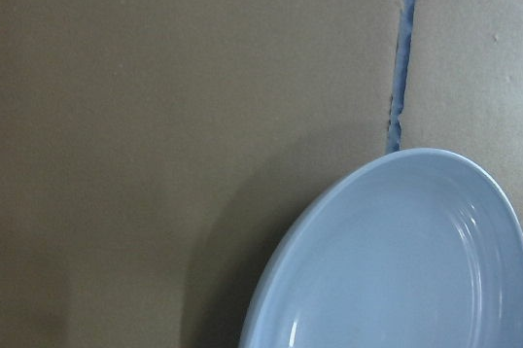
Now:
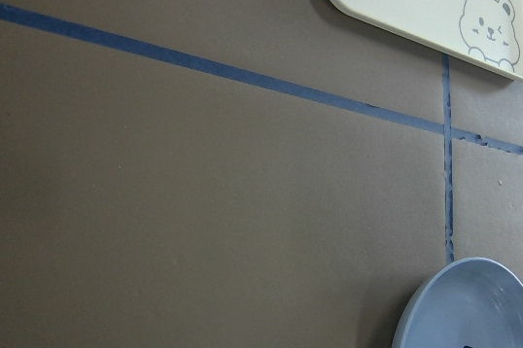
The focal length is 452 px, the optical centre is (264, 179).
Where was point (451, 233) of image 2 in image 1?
[400, 110]
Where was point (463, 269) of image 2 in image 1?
[409, 169]
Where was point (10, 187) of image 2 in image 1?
out of view
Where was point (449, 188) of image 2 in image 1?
[406, 30]
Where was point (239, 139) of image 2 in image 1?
out of view
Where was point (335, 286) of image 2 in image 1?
[146, 182]
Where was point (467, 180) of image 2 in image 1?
[440, 22]
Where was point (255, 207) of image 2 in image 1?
out of view
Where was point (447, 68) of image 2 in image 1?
out of view
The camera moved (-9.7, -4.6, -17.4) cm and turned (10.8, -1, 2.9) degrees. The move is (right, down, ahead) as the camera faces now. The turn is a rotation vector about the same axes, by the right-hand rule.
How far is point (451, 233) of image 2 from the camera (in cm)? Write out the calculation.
Same point in image 1: (400, 110)
Lens distortion: small
Corrected for the turn = (400, 110) rotated by (-10.8, 1, -2.9) degrees = (405, 189)
Parallax in x = 405 - 451 = -46 px
Pixels from centre = 405 - 264 = 141 px
Depth = (focal length · move right - pixels from centre · move ahead) / parallax = (452 · (-9.7) - 141 · (-17.4)) / (-46) = (-4384.4 - (-2453.4)) / (-46) = -1931 / (-46) = 42.0 cm
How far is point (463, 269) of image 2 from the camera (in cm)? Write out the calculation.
Same point in image 1: (409, 169)
Lens distortion: small
Corrected for the turn = (409, 169) rotated by (-10.8, 1, -2.9) degrees = (421, 247)
Parallax in x = 421 - 463 = -42 px
Pixels from centre = 421 - 264 = 157 px
Depth = (focal length · move right - pixels from centre · move ahead) / parallax = (452 · (-9.7) - 157 · (-17.4)) / (-42) = (-4384.4 - (-2731.8)) / (-42) = -1652.6 / (-42) = 39.3 cm
